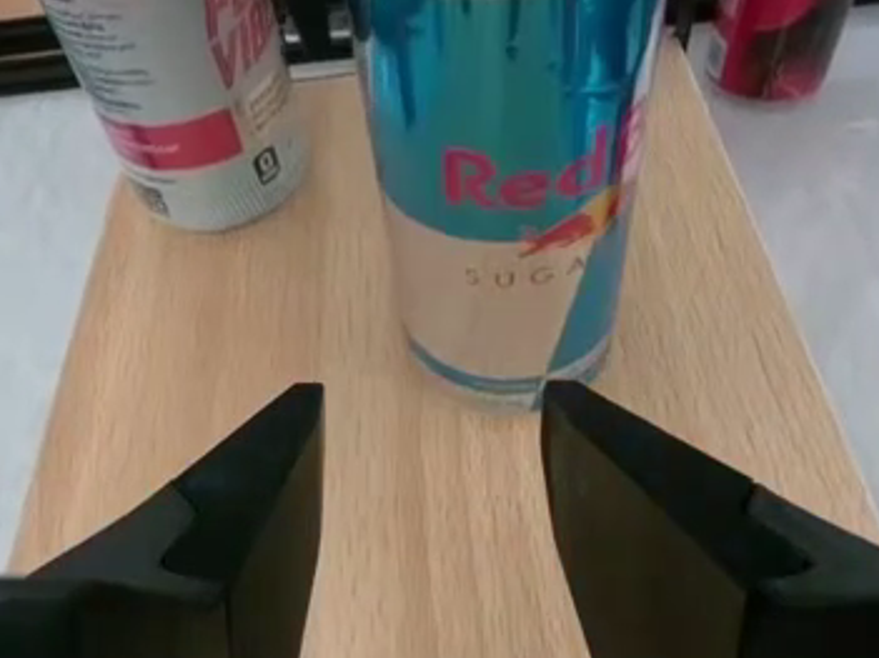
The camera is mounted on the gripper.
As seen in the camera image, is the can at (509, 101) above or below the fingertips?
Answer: Above.
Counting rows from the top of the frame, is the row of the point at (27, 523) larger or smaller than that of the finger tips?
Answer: Larger.
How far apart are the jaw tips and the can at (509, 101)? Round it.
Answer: 0.05 m.
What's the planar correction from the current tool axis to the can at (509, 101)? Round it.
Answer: 0.01 m right / 0.04 m up.
